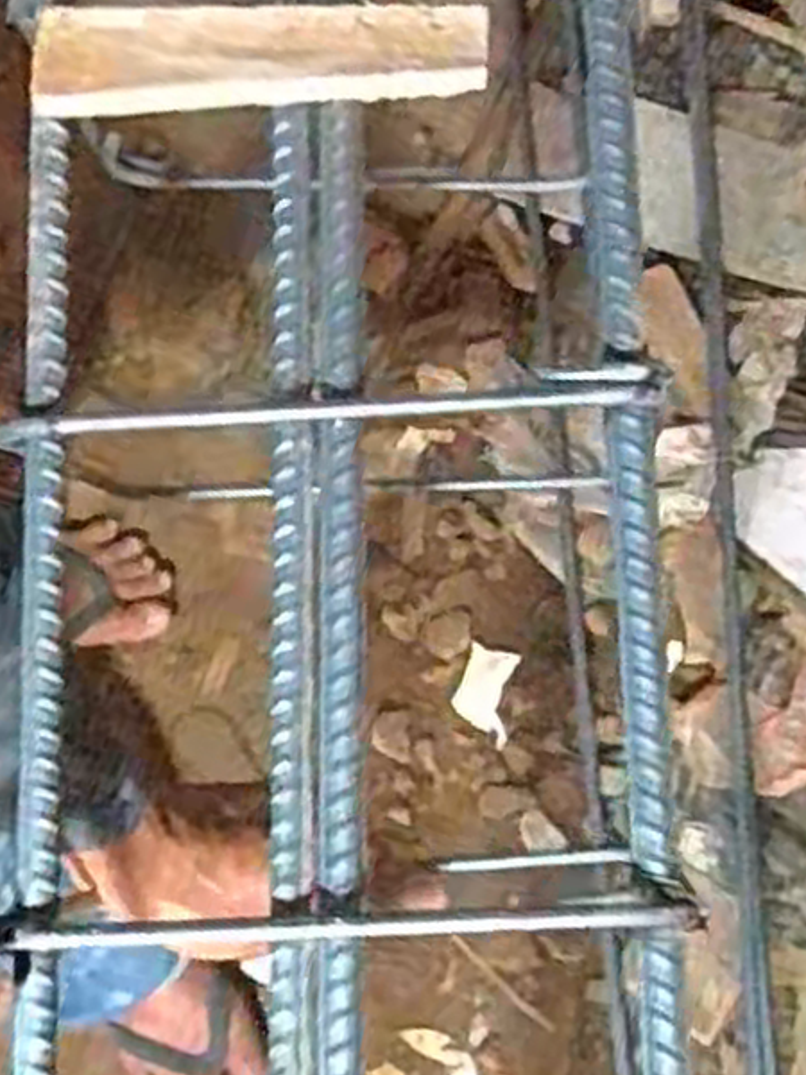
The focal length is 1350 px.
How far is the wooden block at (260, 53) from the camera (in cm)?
43.4
